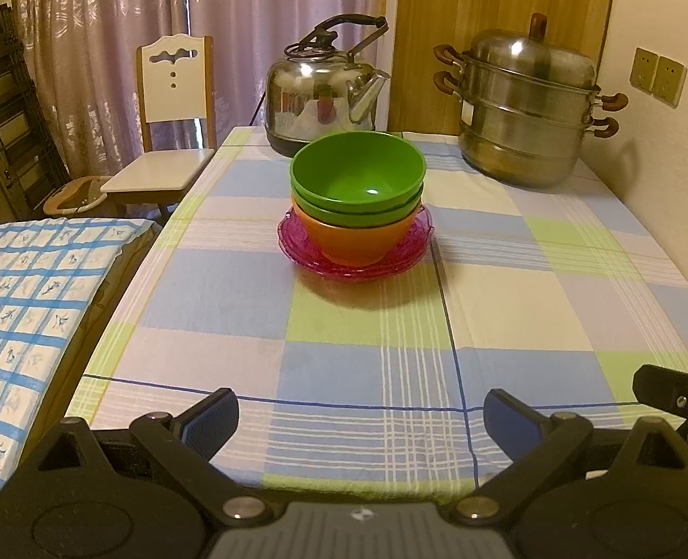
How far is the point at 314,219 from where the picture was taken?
About 41.4 cm
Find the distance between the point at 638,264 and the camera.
About 52.5 cm
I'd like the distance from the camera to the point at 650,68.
About 54.2 cm
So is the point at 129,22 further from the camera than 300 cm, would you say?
Nope
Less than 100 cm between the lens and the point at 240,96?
Nope
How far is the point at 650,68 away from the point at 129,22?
About 192.9 cm
